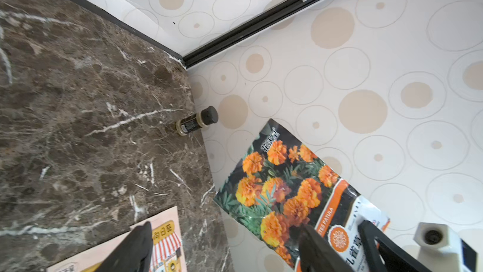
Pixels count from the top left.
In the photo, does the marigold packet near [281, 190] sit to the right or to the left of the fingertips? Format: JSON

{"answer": "right"}

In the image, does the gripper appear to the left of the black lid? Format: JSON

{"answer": false}

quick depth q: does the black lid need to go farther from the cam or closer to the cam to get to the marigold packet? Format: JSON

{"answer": "closer"}

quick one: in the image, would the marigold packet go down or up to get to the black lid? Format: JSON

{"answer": "up"}

